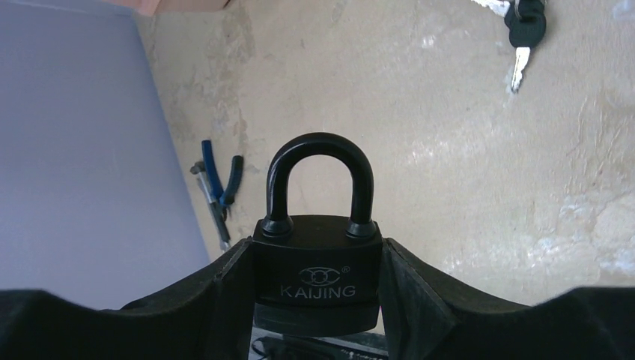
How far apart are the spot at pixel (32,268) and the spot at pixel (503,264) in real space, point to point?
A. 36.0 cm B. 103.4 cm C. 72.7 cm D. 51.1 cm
C
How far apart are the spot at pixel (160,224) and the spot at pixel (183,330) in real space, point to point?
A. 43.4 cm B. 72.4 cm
B
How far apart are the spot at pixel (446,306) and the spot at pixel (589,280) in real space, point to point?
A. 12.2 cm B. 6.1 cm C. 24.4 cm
C
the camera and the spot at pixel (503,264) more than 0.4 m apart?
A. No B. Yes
A
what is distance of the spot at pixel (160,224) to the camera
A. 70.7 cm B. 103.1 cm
A
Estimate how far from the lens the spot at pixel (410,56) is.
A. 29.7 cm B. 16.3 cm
A
